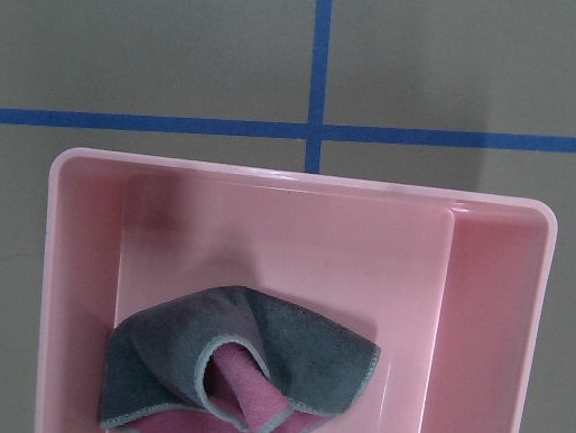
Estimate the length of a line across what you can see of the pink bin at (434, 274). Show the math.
Physical size ≈ 24.6 cm
Edge pixels: (42, 328), (532, 358)
Size in pixels = √((532 - 42)² + (358 - 328)²) = 491 px
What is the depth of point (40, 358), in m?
0.262
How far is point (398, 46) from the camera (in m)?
0.336
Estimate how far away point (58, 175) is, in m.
0.249
